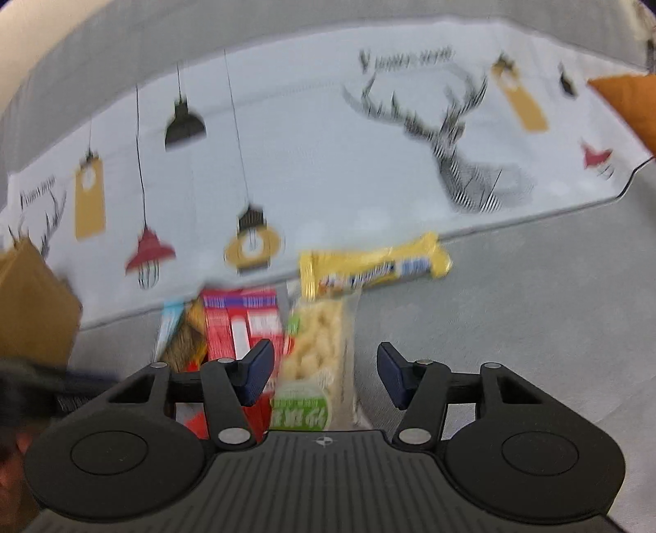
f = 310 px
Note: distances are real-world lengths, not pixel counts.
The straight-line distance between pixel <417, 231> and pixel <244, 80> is 27.5 cm.
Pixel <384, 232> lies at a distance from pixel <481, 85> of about 25.1 cm.
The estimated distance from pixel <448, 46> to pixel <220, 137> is 32.2 cm.
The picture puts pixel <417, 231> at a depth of 28.5 cm.
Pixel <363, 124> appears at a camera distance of 31.8 cm.
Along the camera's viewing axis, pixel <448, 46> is 30.2 cm out.
